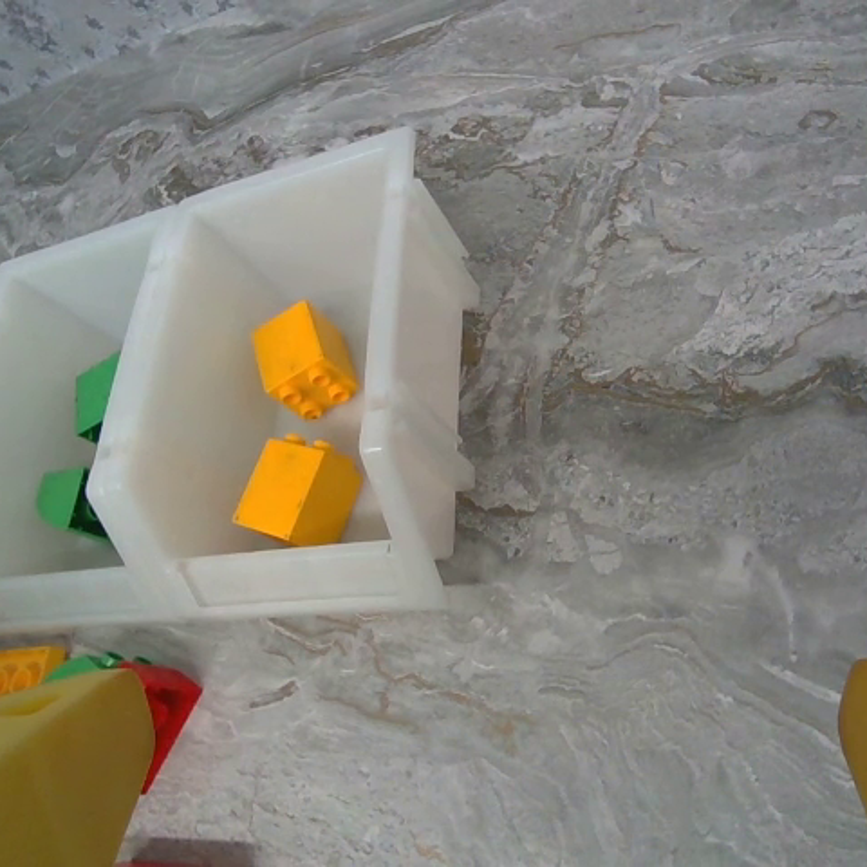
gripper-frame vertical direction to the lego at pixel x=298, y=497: down
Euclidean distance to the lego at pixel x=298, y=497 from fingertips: 0.203 metres
